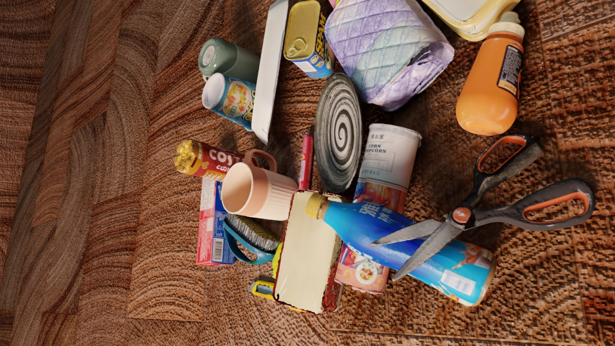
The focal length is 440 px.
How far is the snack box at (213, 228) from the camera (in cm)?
85.8
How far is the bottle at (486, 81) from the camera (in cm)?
51.8
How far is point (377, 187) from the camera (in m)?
0.551
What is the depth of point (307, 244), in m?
0.594
